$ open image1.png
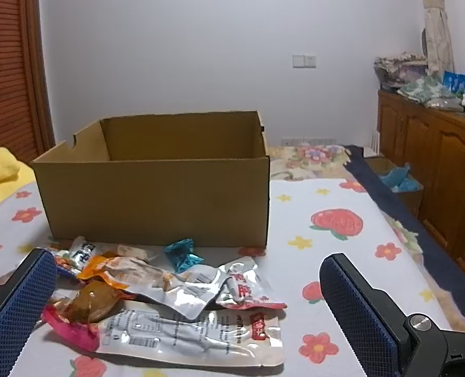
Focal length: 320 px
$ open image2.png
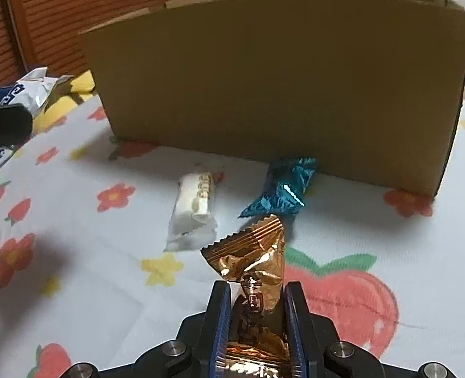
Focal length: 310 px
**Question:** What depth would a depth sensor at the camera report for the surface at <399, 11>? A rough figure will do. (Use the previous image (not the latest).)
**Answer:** approx. 1.9 metres

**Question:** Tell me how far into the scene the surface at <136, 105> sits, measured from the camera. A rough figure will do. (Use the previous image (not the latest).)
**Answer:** approx. 2.2 metres

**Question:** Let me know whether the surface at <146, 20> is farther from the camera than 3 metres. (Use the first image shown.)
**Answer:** no

